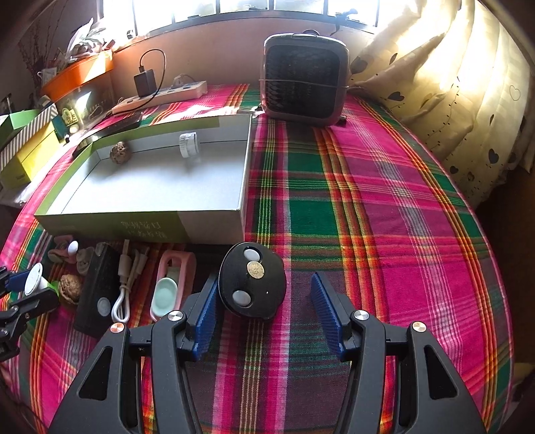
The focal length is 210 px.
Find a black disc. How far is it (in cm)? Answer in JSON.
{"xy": [259, 288], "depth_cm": 10.4}
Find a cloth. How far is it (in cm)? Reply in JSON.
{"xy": [355, 202], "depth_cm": 16.9}
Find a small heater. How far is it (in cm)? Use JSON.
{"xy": [305, 71], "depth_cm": 20.0}
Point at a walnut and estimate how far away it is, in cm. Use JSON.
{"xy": [119, 154], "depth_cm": 19.6}
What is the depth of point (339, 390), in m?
0.08
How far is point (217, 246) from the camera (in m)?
0.14
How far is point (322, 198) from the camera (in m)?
0.17
